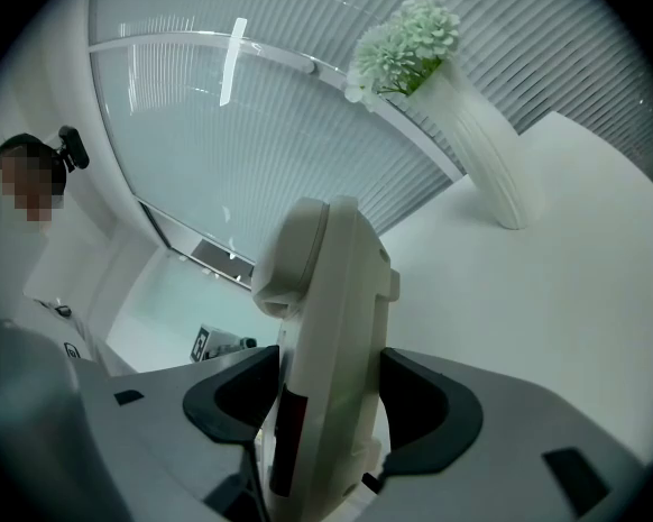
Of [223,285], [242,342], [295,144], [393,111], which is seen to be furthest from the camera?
[223,285]

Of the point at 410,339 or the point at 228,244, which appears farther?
the point at 228,244

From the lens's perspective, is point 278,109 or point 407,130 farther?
point 278,109

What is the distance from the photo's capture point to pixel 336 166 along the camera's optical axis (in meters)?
0.45

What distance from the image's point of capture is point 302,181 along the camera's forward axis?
1.684 feet

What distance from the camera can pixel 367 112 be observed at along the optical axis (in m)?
0.31

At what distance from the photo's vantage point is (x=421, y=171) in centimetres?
38.5

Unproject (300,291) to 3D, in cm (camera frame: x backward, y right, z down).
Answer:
(-8.4, -1.3, 1.5)

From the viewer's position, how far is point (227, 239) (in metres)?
0.95

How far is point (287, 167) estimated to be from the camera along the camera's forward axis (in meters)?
0.48

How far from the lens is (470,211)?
0.26 metres

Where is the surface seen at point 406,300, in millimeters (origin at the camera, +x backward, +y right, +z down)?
(-319, 162, 80)

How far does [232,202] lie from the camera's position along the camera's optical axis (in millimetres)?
677

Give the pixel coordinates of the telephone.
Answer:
[330, 336]

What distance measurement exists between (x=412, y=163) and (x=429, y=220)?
161 millimetres

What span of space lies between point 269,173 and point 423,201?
0.50 metres

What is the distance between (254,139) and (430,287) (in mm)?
601

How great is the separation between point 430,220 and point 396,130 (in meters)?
0.23
